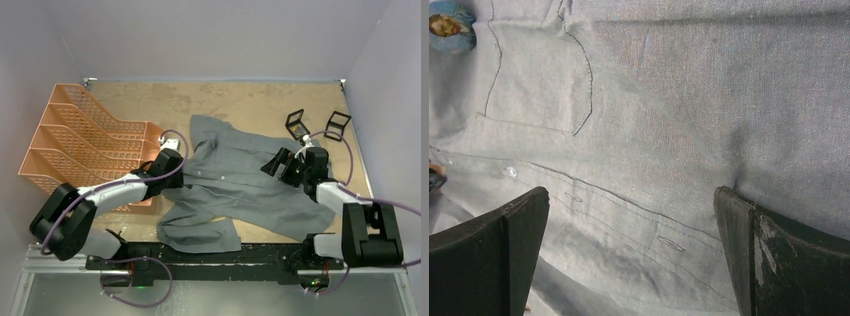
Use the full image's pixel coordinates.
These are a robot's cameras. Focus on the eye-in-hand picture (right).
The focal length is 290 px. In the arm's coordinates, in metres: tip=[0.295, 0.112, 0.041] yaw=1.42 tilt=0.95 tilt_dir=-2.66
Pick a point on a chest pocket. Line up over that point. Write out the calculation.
Chest pocket: at (538, 79)
Going straight down, the gripper lands at: (664, 181)
Gap right in the image ≈ -0.116 m
Gap up in the image ≈ 0.067 m
Image right, in the arm's axes = (cos(yaw), sin(yaw)) = (cos(1.42), sin(1.42)) = (0.150, 0.989)
Image up, in the arm's axes = (-sin(yaw), cos(yaw)) = (-0.989, 0.150)
Move = gap right × image right + gap up × image up = -0.116 × (0.150, 0.989) + 0.067 × (-0.989, 0.150) = (-0.084, -0.105) m
New position = tip + move = (0.295, 0.112) + (-0.084, -0.105) = (0.211, 0.007) m
Length of the move = √((-0.084)² + (-0.105)²) = 0.134 m
Lined up to begin with (within 0.02 m)? 0.134 ≥ 0.02, so no
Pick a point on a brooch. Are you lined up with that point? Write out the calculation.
Brooch: at (448, 26)
Going straight down, the gripper lands at: (664, 181)
Gap right in the image ≈ -0.203 m
Gap up in the image ≈ 0.116 m
Image right, in the arm's axes = (cos(yaw), sin(yaw)) = (cos(1.42), sin(1.42)) = (0.150, 0.989)
Image up, in the arm's axes = (-sin(yaw), cos(yaw)) = (-0.989, 0.150)
Move = gap right × image right + gap up × image up = -0.203 × (0.150, 0.989) + 0.116 × (-0.989, 0.150) = (-0.145, -0.183) m
New position = tip + move = (0.295, 0.112) + (-0.145, -0.183) = (0.150, -0.071) m
Length of the move = √((-0.145)² + (-0.183)²) = 0.233 m
Lined up (within 0.02 m)? 0.233 ≥ 0.02, so no
